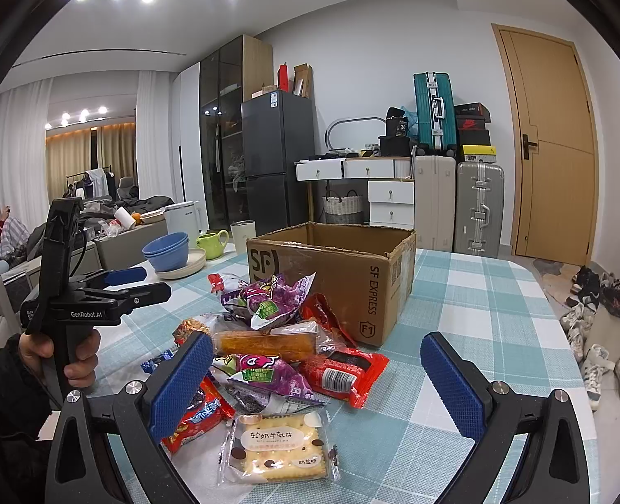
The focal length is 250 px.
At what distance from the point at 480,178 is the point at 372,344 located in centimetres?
179.4

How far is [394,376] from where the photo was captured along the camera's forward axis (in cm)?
24.5

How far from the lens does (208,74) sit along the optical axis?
2936 mm

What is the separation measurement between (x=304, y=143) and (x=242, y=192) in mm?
1058

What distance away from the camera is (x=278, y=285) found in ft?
0.930

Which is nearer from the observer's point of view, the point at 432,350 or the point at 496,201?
the point at 432,350

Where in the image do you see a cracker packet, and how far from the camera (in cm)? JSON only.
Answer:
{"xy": [278, 448], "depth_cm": 15.2}

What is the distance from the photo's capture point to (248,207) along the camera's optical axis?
3.065 meters

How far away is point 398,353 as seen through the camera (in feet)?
0.925

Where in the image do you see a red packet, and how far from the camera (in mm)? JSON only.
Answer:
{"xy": [342, 372], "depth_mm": 223}

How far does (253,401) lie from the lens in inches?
7.40

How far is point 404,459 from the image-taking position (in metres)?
0.144

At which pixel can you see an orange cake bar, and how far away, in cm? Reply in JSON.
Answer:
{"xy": [266, 343], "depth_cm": 23.5}

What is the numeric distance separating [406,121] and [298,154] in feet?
4.160

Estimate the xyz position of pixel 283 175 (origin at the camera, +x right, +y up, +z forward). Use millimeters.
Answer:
(-286, 809, 2584)

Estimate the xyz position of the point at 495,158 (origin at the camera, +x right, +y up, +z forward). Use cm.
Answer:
(144.8, 75.8, 149.3)

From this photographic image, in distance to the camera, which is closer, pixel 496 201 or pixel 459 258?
pixel 459 258

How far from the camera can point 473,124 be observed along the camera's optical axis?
152.3cm

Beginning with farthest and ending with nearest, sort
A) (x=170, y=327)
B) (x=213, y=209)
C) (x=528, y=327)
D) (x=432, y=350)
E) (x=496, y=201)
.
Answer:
1. (x=213, y=209)
2. (x=496, y=201)
3. (x=170, y=327)
4. (x=528, y=327)
5. (x=432, y=350)

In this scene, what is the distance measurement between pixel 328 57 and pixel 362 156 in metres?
1.523
